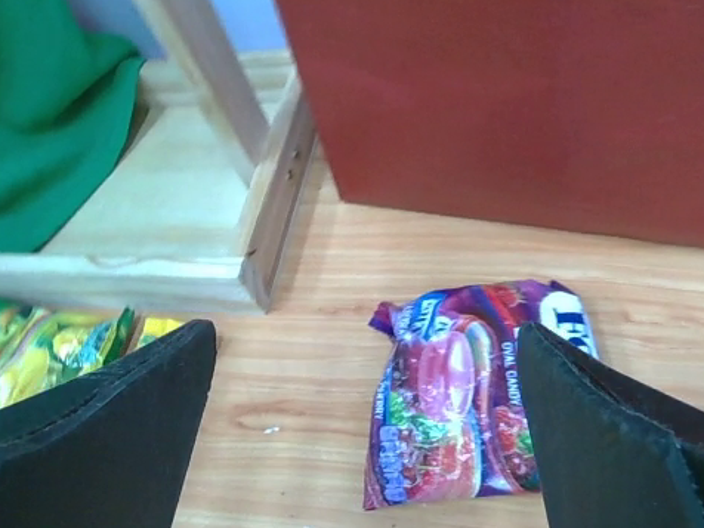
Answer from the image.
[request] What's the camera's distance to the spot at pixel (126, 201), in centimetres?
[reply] 52.1 centimetres
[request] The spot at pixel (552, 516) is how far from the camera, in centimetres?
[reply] 11.5 centimetres
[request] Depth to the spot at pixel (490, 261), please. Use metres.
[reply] 0.400 metres
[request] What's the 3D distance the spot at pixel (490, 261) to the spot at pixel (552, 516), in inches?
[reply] 11.7 inches
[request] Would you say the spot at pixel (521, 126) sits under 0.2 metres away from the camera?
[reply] No
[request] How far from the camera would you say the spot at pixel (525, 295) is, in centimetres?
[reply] 33.5 centimetres
